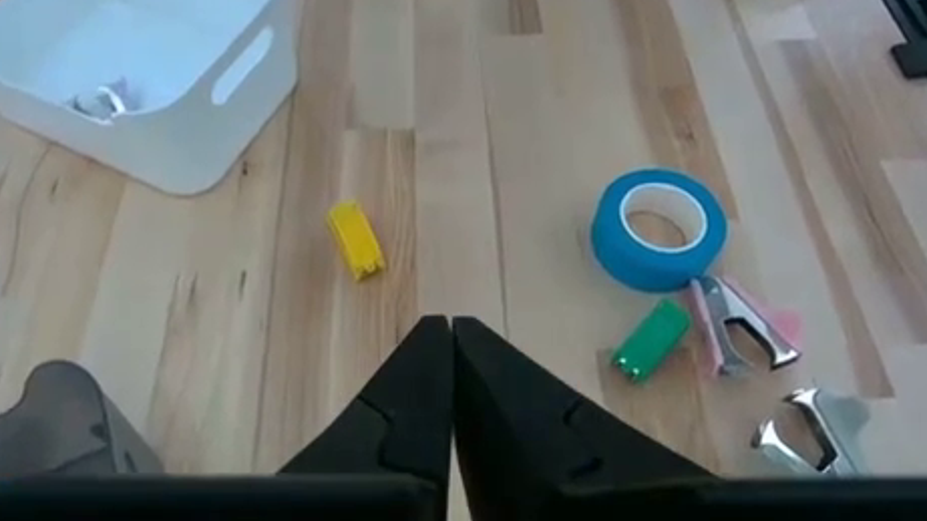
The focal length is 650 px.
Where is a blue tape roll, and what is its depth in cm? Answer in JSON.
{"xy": [650, 266], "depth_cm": 31.8}
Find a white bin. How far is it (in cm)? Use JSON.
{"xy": [103, 25], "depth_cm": 46.6}
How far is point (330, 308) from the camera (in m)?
0.341
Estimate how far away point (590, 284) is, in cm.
33.9
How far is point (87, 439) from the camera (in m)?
0.298
